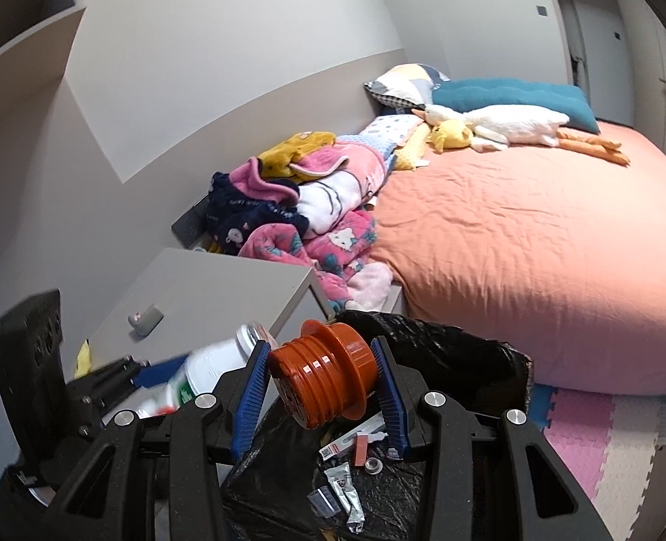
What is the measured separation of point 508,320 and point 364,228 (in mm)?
470

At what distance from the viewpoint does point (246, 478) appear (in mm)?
302

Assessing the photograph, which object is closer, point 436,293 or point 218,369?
point 218,369

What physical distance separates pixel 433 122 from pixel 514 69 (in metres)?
1.476

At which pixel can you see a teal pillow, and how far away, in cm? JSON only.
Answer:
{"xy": [509, 93], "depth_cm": 113.2}

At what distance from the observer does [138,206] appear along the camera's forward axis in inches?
23.05

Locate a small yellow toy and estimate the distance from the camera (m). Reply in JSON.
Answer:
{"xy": [453, 137], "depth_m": 1.109}

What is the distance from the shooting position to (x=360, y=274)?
2.425ft

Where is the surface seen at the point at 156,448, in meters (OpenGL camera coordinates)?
(-0.051, -0.052, -0.058)

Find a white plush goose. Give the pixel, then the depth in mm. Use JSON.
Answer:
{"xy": [504, 126], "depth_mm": 1019}

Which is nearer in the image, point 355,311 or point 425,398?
point 425,398

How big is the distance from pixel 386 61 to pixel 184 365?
7.497 feet

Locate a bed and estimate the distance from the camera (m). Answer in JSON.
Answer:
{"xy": [528, 260], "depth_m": 0.624}

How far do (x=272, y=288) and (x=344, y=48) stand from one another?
1526mm

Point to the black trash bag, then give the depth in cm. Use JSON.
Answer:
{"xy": [436, 348], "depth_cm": 37.7}

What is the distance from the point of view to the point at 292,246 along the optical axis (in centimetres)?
61.6

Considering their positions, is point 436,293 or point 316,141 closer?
point 436,293

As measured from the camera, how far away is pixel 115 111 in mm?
464

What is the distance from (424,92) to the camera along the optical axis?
55.39 inches

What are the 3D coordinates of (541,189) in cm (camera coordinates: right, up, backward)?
(74.6, 29.2, -77.7)

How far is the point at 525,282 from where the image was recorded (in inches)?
23.42

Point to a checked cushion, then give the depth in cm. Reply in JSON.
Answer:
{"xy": [405, 84], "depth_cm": 140.3}

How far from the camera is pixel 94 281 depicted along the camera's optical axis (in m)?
0.504
